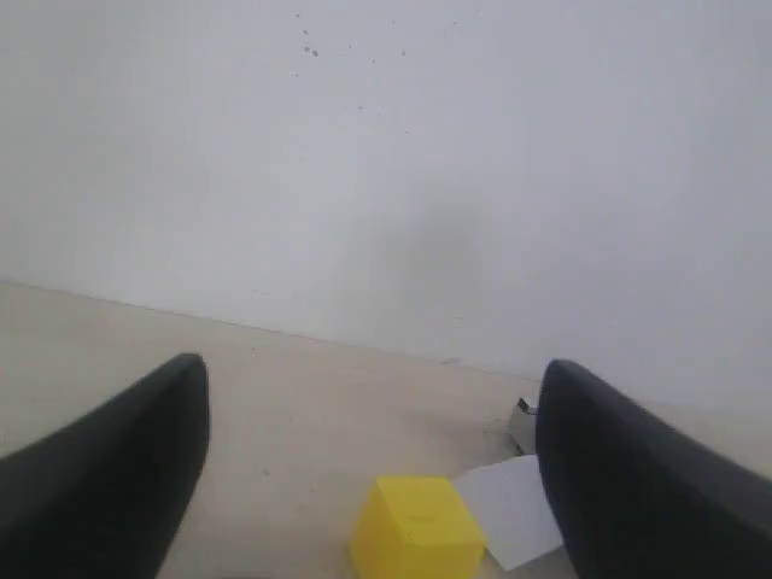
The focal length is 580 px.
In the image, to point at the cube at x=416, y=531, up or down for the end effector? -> down
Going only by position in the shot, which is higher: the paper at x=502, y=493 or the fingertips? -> the fingertips
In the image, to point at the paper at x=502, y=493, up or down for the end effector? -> down
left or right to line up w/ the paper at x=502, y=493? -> right
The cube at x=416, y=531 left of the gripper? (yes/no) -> no
